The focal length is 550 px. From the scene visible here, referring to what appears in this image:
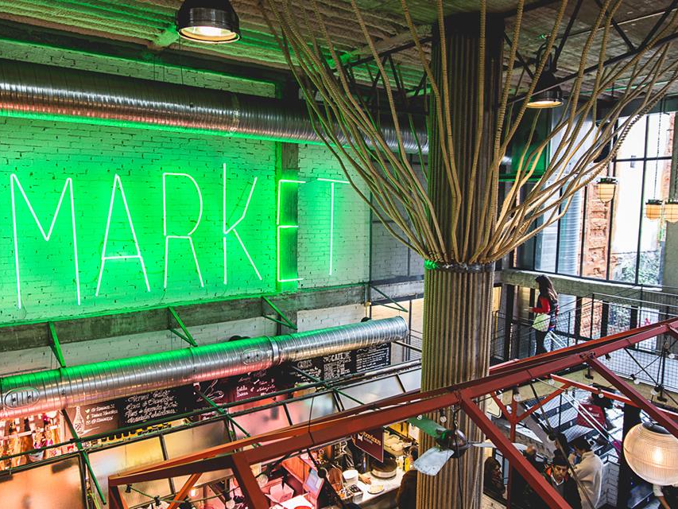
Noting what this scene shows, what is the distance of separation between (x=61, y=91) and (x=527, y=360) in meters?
5.29

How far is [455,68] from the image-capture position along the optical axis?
3.86m

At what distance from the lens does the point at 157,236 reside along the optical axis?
7.85 metres

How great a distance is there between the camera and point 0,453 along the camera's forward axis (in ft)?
22.4

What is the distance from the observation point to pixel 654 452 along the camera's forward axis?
12.8 feet

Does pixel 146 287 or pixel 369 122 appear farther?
pixel 146 287

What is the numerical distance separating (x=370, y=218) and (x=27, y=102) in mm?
5928

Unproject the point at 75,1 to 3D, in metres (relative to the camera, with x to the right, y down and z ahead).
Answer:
(-2.42, -2.33, 5.08)

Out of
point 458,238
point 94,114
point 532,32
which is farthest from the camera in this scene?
point 94,114

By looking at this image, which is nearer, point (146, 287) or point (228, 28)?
point (228, 28)

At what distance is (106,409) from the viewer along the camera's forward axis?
24.7 feet

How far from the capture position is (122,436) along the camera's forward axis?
766cm

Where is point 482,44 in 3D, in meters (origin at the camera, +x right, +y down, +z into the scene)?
(0.82, -1.20, 3.11)

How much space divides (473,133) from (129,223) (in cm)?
536

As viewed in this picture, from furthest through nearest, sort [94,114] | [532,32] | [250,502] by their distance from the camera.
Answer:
[94,114], [532,32], [250,502]

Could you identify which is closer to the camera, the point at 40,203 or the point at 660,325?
the point at 660,325

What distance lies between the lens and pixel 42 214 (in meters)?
6.95

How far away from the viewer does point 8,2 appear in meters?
5.07

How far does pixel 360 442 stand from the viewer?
28.4ft

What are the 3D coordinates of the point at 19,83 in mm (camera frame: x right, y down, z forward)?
(-3216, -1717, 5567)

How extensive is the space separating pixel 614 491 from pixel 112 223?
9.44 metres

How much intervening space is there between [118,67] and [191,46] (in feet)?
3.48

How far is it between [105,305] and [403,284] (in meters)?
5.41
